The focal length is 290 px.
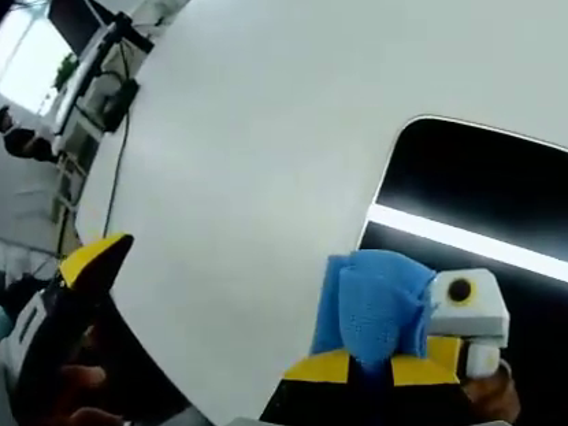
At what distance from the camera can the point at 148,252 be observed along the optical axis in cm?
25.8

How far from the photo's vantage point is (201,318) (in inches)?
7.71

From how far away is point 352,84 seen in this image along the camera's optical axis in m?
0.175

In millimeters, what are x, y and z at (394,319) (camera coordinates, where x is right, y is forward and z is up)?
(39, 94, -39)

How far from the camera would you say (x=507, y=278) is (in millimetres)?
94

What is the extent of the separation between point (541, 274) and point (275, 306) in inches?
5.55

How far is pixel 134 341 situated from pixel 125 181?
0.194m

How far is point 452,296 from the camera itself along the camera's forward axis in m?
0.103

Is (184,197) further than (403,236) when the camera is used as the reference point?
Yes

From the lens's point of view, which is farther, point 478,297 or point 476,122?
point 476,122

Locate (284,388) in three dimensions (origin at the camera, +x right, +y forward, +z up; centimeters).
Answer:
(-0.3, 7.6, -5.2)

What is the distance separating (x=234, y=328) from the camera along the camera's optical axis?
0.579 ft

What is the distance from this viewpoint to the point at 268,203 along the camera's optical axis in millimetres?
185

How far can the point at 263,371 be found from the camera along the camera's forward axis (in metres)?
0.157

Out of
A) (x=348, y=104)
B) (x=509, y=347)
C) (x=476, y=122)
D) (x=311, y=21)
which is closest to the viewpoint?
(x=509, y=347)

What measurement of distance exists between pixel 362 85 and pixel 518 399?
19.9 cm

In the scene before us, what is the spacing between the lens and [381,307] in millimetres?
96

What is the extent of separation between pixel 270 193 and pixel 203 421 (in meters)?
0.180

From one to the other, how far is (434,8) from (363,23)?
5.8 centimetres

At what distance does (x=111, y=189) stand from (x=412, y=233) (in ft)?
1.300

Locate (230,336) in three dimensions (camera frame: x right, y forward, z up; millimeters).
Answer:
(-39, 177, -79)

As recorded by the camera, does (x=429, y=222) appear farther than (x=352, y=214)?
No

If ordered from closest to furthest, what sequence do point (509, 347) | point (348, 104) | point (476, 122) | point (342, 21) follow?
point (509, 347)
point (476, 122)
point (348, 104)
point (342, 21)
